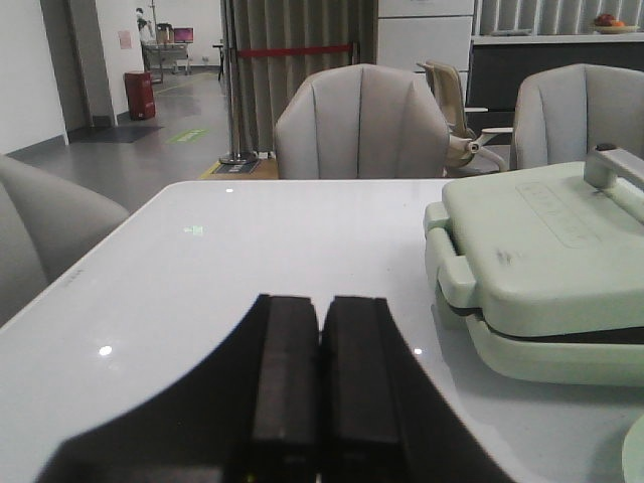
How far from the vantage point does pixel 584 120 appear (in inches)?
46.87

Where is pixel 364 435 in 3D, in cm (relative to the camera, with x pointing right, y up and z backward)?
(0.6, -3.1, -7.2)

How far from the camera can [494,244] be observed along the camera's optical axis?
0.404 m

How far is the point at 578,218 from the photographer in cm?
41.5

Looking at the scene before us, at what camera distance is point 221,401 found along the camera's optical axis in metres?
0.075

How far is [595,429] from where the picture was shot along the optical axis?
1.144 feet

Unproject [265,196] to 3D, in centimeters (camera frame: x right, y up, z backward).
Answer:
(-9.8, 4.2, -84.7)

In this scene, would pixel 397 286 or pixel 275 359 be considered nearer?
pixel 275 359

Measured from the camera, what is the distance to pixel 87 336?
468 millimetres

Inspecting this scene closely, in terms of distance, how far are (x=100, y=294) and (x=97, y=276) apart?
4.6 centimetres

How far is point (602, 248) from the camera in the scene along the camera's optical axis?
14.56 inches

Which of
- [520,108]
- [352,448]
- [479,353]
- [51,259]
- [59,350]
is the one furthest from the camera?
[520,108]

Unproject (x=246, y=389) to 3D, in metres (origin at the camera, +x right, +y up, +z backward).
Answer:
(-0.012, -0.026, -0.078)

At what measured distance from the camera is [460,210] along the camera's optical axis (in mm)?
482

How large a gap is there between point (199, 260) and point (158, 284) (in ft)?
0.225

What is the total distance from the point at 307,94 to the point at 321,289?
78.9 cm

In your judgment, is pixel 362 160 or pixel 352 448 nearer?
pixel 352 448

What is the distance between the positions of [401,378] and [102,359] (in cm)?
41.7

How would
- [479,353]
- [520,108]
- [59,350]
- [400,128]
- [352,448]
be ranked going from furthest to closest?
[400,128], [520,108], [59,350], [479,353], [352,448]

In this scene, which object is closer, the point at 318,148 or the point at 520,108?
the point at 520,108

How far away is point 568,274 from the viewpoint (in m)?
0.350

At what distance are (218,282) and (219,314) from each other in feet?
0.227

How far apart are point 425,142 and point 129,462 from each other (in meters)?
1.185
